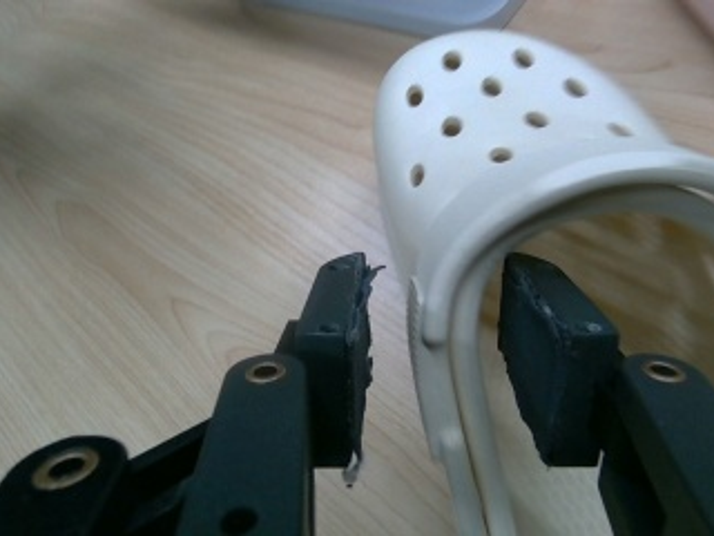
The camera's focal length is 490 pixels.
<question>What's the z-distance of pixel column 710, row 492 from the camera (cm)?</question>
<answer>It's about 4.5cm away.</answer>
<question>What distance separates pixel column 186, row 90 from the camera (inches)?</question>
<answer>12.9in or so.</answer>
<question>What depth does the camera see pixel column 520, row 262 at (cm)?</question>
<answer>Close to 9.2cm.</answer>
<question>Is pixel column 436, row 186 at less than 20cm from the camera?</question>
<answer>yes</answer>
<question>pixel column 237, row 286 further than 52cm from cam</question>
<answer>no</answer>
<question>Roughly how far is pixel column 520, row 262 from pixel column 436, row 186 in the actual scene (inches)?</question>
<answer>The distance is about 1.4in.</answer>
